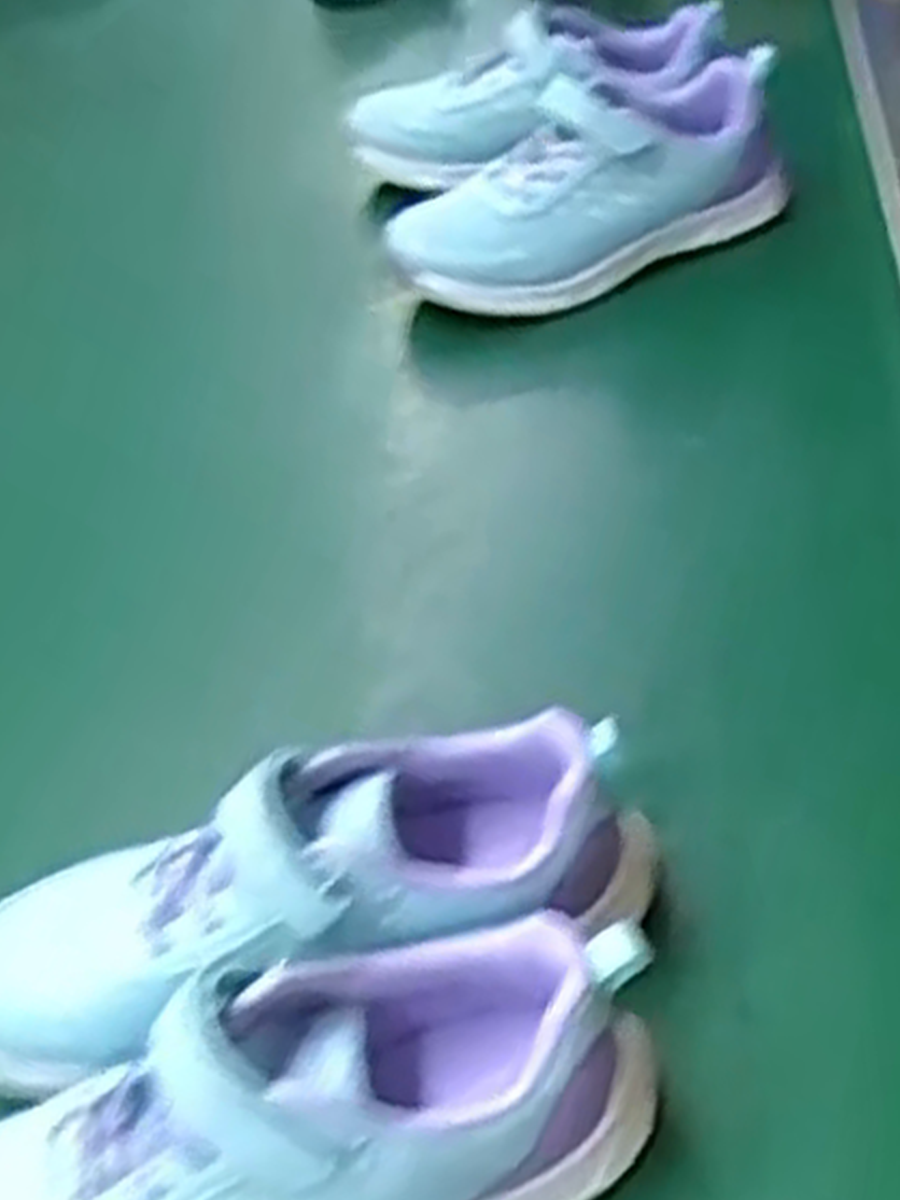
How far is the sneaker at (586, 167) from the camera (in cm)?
87.0
